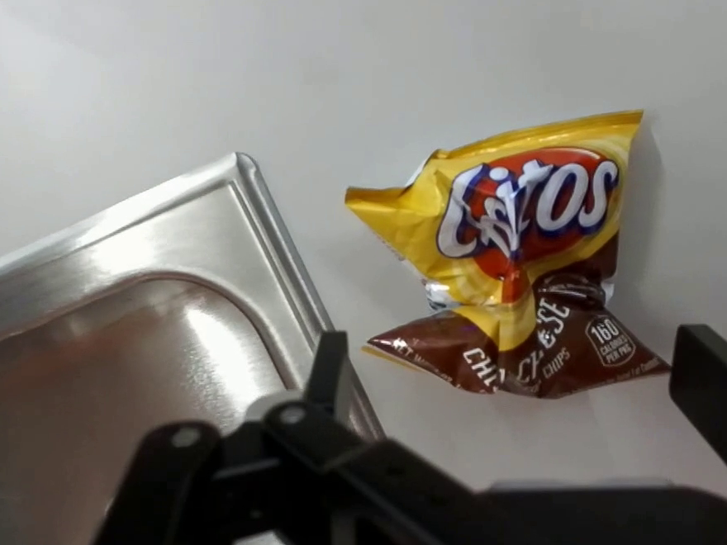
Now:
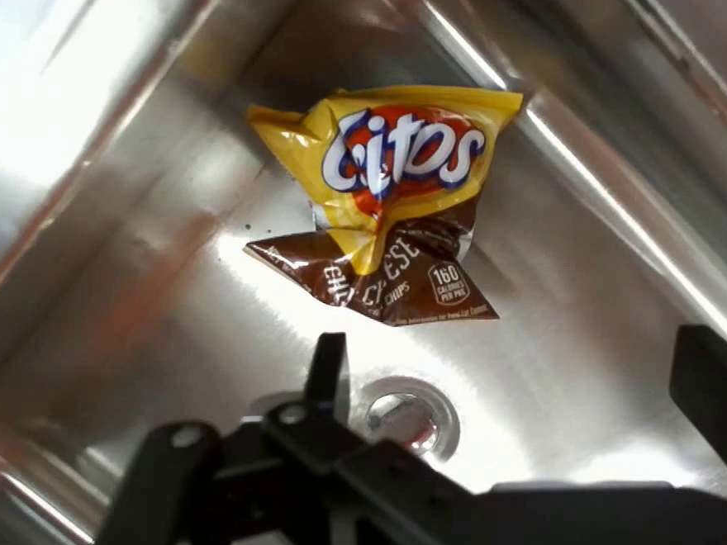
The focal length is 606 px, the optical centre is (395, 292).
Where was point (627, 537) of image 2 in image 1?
on the gripper
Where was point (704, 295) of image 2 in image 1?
hidden
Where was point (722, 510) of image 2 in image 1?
on the gripper
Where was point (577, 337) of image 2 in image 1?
hidden
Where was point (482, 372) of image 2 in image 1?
hidden
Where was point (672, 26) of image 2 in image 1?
hidden
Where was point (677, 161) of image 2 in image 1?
hidden
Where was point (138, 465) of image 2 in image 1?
on the gripper
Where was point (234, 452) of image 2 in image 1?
on the gripper
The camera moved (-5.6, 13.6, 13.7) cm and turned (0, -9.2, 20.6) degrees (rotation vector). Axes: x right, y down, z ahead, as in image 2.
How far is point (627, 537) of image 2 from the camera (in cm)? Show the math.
Match in image 1: it moves with the camera, so can't triangulate
Estimated depth ≈ 8.6 cm
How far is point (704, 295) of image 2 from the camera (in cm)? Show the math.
Match in image 1: hidden, so can't triangulate
Estimated depth ≈ 26.7 cm
